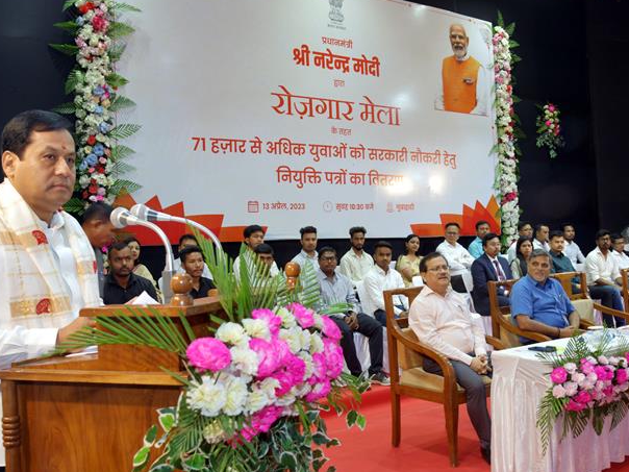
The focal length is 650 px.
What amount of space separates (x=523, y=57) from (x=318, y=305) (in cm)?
843

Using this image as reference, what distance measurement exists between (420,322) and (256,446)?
2.49 meters

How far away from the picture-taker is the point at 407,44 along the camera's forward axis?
7322mm

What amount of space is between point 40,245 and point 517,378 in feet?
6.88

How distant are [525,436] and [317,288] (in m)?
1.78

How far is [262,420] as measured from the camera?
3.81 ft

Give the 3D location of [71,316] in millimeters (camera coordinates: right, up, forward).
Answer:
(-575, -190, 1552)

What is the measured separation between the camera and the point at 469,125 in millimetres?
7846

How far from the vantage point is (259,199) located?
6.02 meters

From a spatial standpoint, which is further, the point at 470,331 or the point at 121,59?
the point at 121,59

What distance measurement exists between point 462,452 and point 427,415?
0.76 meters

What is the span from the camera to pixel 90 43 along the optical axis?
5.17 meters

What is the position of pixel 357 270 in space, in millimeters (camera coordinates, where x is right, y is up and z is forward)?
(416, -331, 6281)

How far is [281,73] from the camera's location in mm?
6269

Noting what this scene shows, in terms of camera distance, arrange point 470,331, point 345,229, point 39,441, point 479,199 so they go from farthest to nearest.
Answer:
point 479,199 → point 345,229 → point 470,331 → point 39,441

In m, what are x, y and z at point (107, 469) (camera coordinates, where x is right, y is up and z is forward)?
(-0.38, -0.43, 1.21)

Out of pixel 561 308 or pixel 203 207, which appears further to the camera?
pixel 203 207

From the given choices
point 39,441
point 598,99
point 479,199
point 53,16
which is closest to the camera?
point 39,441

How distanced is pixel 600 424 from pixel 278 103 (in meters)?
4.29

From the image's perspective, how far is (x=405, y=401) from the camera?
15.2ft

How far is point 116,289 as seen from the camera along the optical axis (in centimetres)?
391

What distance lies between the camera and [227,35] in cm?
592
